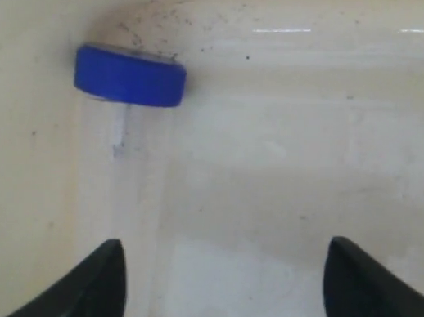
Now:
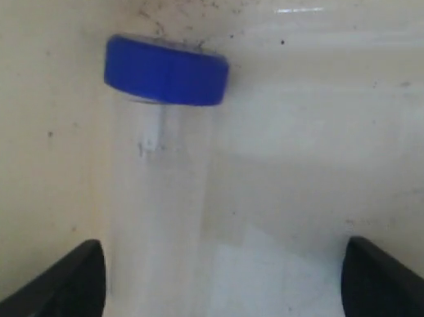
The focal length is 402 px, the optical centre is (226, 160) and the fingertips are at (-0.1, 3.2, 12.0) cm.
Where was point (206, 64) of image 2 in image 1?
[165, 72]
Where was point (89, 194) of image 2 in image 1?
[65, 192]
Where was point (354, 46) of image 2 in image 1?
[307, 63]
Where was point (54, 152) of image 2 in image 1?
[37, 151]
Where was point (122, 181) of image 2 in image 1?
[90, 179]
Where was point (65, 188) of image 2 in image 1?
[45, 185]
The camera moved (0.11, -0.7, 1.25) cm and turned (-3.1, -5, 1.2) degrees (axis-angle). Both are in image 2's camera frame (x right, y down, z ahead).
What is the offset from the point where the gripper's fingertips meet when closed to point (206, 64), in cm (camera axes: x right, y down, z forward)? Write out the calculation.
Match in image 1: (165, 72)
Lens distortion: small
Without the rotation = (165, 72) rotated by (3.1, 5, -1.2) degrees = (198, 51)
Parallax in y = 51 − 64 = -13 px
Pixels from centre = 51 − 160 = -109 px
Depth = (focal length × move down − pixels from centre × move ahead) ÷ parallax = (402 × (-0.7) − (-109) × 1.25) ÷ (-13) = (-281.4 − (-136.25)) ÷ (-13) = -145.15 ÷ (-13) = 11.2 cm
Right of the camera = (x − centre x) × depth ÷ focal length = (206 − 226) × 11.2 ÷ 402 = -0.6 cm
Down from the camera = (y − centre y) × depth ÷ focal length = (64 − 160) × 11.2 ÷ 402 = -2.7 cm
From the fingertips = (right, down, depth) − fingertips = (-0.6, -2.7, 11.2) − (-0.1, 3.2, 12.0) = (-0.5, -5.9, -0.8) cm
Between the fingers? no
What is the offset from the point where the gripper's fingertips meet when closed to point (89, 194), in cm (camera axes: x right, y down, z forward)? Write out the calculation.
Match in image 1: (65, 192)
Lens distortion: small
Without the rotation = (65, 192) rotated by (3.1, 5, -1.2) degrees = (105, 172)
Parallax in y = 172 − 194 = -22 px
Pixels from centre = 172 − 160 = 12 px
Depth = (focal length × move down − pixels from centre × move ahead) ÷ parallax = (402 × (-0.7) − 12 × 1.25) ÷ (-22) = (-281.4 − 15) ÷ (-22) = -296.4 ÷ (-22) = 13.5 cm
Right of the camera = (x − centre x) × depth ÷ focal length = (89 − 226) × 13.5 ÷ 402 = -4.6 cm
Down from the camera = (y − centre y) × depth ÷ focal length = (194 − 160) × 13.5 ÷ 402 = 1.1 cm
From the fingertips = (right, down, depth) − fingertips = (-4.6, 1.1, 13.5) − (-0.1, 3.2, 12.0) = (-4.5, -2.1, 1.5) cm
Between the fingers? no
